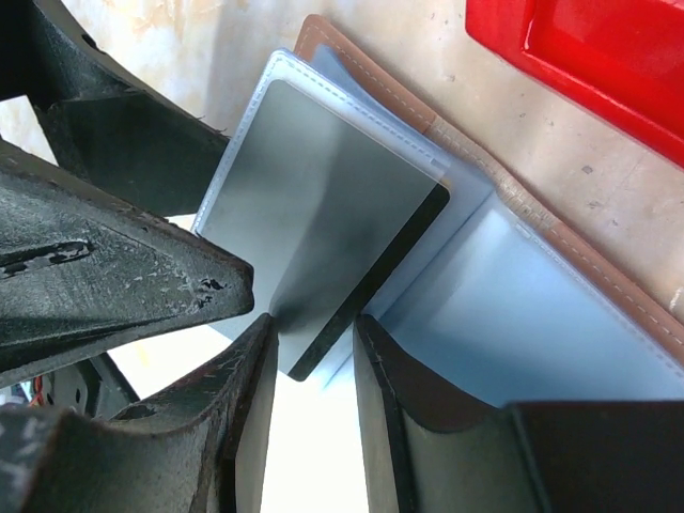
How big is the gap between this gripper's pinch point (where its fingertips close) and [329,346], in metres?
0.012

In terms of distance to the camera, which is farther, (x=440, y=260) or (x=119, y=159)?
(x=119, y=159)

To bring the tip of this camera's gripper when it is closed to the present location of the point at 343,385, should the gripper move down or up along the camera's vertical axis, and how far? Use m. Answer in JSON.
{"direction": "down", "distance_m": 0.025}

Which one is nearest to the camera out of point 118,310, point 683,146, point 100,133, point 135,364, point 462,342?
point 683,146

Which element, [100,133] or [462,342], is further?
[100,133]

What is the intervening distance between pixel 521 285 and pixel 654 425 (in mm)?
87

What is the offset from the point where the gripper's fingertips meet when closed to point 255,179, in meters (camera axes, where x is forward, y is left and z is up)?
(0.003, 0.020, 0.047)

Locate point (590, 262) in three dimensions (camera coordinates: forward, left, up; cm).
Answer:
(11.2, -6.0, -0.1)

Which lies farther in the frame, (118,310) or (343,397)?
(343,397)

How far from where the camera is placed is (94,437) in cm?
3.6

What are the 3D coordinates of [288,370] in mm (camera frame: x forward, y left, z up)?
(163, 19, -40)

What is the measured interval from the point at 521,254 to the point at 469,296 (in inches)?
0.71

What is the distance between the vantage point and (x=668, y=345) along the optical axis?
0.341 ft

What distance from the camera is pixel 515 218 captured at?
120 millimetres

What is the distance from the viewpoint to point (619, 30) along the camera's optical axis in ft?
0.235

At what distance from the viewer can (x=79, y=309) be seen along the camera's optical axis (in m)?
0.101

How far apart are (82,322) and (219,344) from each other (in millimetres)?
111

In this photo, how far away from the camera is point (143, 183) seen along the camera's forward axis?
6.50 inches

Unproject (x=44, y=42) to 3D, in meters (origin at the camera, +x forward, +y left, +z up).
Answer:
(0.142, 0.094, 0.068)

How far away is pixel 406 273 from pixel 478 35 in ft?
0.220

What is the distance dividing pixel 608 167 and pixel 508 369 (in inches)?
2.17

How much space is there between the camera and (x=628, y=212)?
107 mm

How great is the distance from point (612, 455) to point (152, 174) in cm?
16.3

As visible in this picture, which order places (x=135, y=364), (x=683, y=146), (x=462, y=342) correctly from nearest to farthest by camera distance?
1. (x=683, y=146)
2. (x=462, y=342)
3. (x=135, y=364)

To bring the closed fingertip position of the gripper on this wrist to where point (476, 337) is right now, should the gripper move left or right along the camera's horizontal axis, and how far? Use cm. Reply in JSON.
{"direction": "right", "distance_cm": 4.5}

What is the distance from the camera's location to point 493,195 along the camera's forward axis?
0.123m

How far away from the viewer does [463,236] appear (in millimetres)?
127
